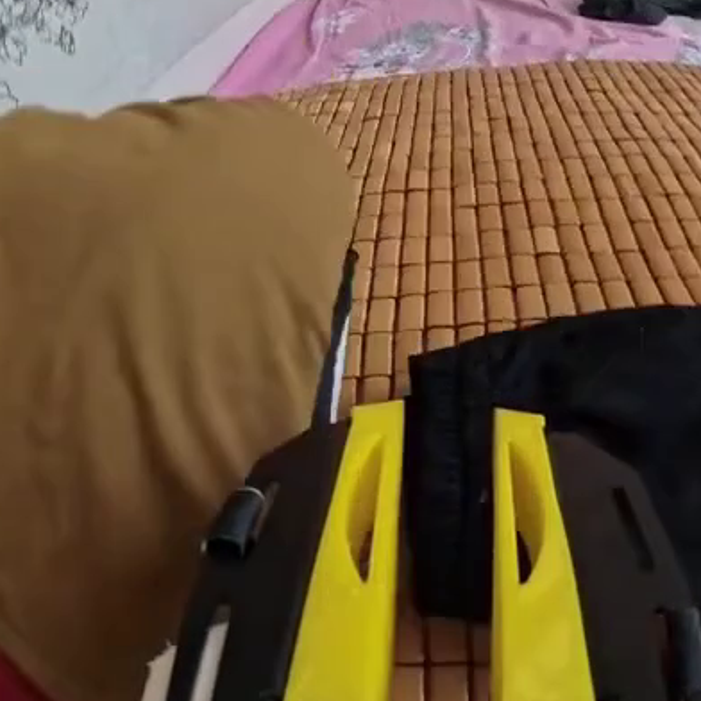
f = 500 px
At what distance from the camera does the surface at column 485, row 113 appear (centimetres)?
Approximately 65.6 cm.
Find the distance between the surface at column 265, row 646 and the surface at column 215, row 167. [centimetres]
I'd say 21.2 cm.
I'm trying to tell which is farther from the camera, the surface at column 152, row 201 or the surface at column 68, row 95.
The surface at column 68, row 95 sits farther back.
Does the camera see the surface at column 265, row 646 from a shorter distance than the surface at column 591, row 422? (Y/N)
Y.
Need the closer of the surface at column 524, row 354 and the surface at column 215, row 167 to the camera.
Going with the surface at column 215, row 167.
Not the pixel distance, the real one: how far is the surface at column 68, row 95 from the surface at column 591, row 422 (centimetres)?
Somewhere around 73.3 cm.
